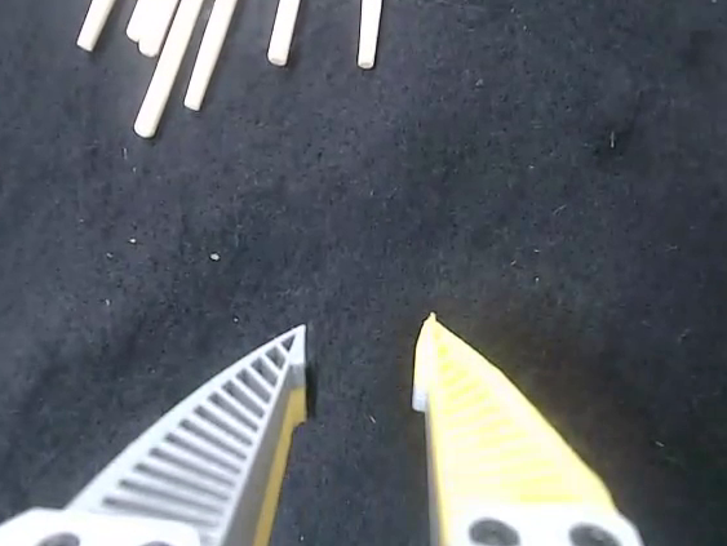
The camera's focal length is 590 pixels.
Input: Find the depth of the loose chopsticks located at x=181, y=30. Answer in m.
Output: 0.176 meters
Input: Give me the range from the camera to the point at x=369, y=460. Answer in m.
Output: 0.156 meters
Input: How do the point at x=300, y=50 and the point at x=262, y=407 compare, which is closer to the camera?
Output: the point at x=262, y=407
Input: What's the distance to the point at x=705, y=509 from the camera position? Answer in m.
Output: 0.151 meters
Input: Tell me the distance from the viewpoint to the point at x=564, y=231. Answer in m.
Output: 0.162 meters
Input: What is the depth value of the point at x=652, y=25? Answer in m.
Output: 0.169 meters
